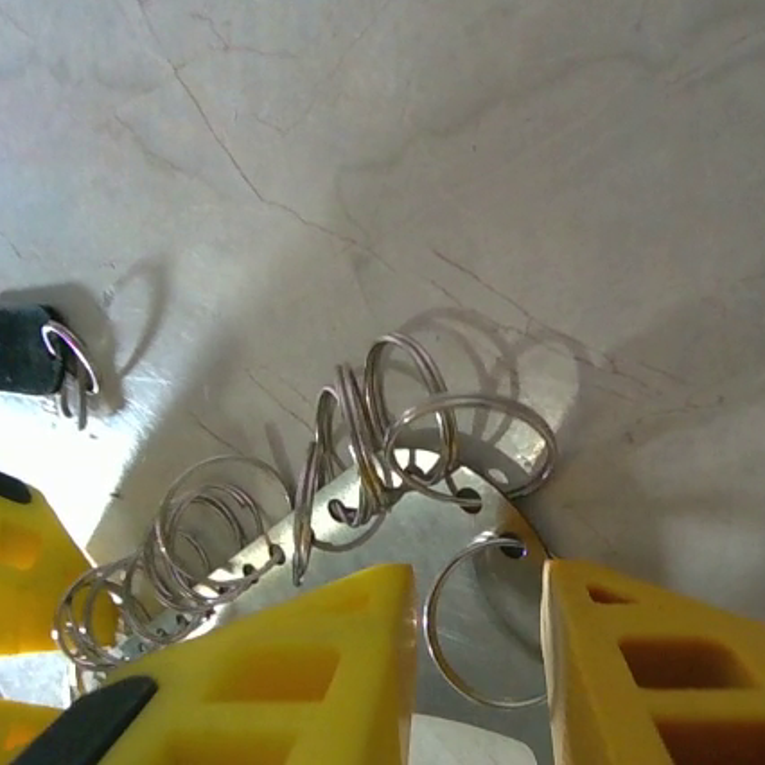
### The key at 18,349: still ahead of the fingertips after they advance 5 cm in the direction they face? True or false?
true

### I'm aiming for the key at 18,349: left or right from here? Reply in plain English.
To center on the key at 18,349, the arm must translate left.

